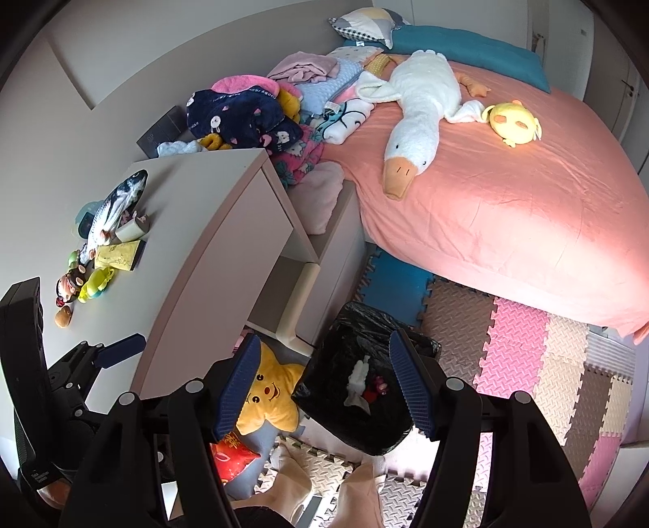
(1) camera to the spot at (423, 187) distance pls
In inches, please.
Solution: 24 in.
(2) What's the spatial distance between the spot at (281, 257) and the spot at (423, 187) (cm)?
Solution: 42 cm.
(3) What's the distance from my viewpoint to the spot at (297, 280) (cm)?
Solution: 58 cm.
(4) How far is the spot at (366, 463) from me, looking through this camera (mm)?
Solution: 677 mm.
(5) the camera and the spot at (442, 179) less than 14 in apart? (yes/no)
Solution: No.
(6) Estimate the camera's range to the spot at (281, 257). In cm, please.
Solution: 62 cm.
